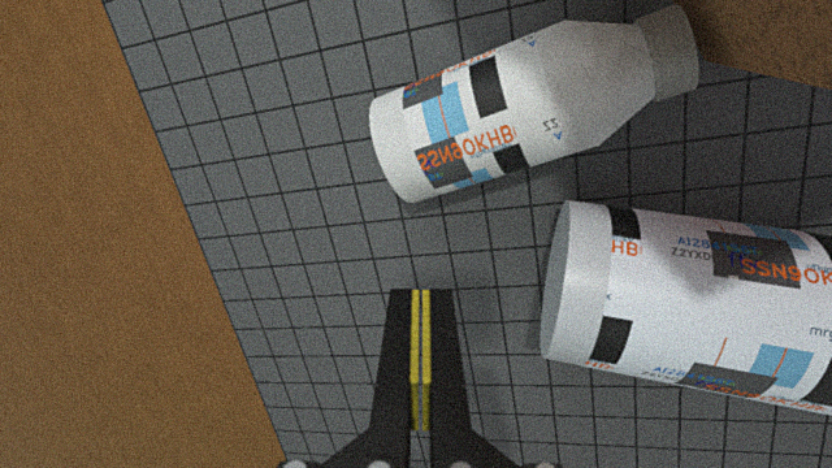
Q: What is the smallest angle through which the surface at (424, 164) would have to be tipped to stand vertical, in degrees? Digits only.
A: 77
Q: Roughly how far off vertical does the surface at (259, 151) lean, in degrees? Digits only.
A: 90
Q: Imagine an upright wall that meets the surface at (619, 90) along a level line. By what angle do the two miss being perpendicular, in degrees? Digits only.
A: 28
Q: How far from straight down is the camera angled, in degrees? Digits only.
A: 28
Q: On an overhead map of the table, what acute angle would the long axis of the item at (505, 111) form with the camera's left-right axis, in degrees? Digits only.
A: 22
